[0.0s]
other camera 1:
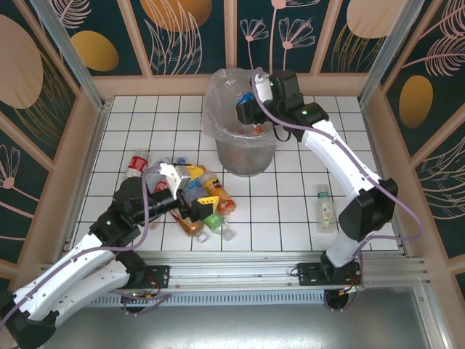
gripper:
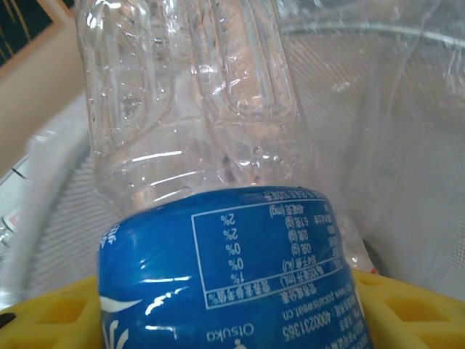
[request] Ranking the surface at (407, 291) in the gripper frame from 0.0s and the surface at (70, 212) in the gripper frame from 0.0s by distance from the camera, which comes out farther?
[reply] The surface at (70, 212) in the gripper frame from 0.0s
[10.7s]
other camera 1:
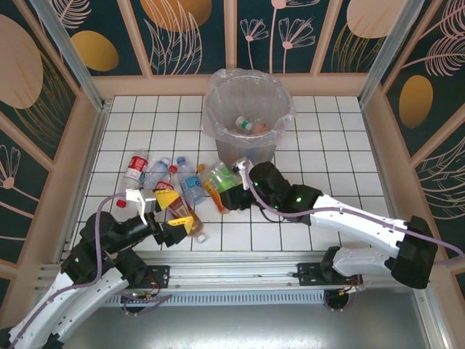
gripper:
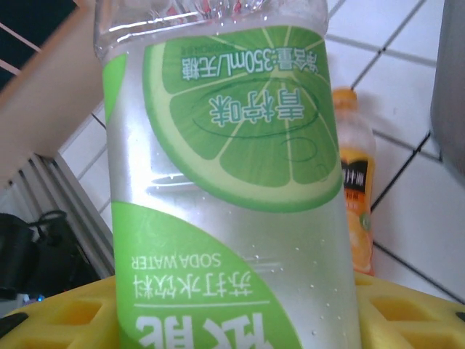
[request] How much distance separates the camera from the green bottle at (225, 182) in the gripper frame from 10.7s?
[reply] Roughly 5.6 centimeters
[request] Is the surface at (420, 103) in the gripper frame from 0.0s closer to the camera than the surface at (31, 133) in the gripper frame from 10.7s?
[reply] Yes
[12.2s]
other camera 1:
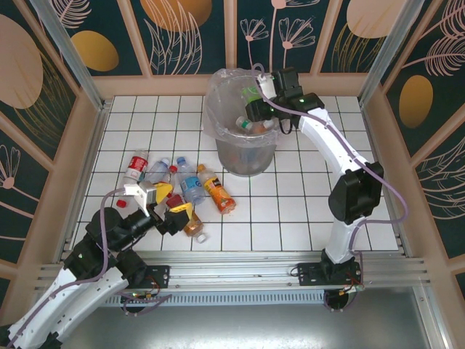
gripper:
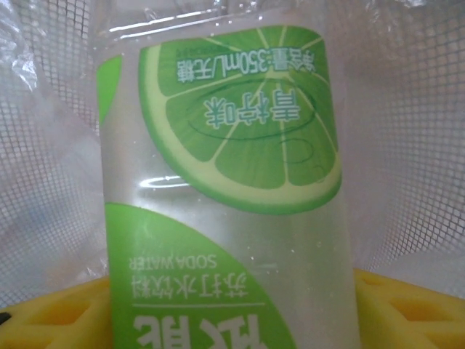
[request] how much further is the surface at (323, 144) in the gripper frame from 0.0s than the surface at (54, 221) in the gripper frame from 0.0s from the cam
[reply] Roughly 8.3 centimeters
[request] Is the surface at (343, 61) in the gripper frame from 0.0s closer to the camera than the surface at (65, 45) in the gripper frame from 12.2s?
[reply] No
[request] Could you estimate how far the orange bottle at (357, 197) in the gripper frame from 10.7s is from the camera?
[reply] Roughly 23.5 centimeters
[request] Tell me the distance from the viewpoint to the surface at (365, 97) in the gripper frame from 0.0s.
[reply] Roughly 18.2 centimeters
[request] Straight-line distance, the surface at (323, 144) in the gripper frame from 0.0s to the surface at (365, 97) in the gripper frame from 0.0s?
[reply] Roughly 5.1 centimeters
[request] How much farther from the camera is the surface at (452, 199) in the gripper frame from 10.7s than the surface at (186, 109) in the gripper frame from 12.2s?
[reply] 18.8 centimeters
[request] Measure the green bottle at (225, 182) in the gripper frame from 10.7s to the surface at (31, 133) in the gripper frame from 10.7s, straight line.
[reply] Roughly 66.0 centimeters
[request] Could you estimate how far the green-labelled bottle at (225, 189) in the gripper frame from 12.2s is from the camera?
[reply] Roughly 6.0 centimeters
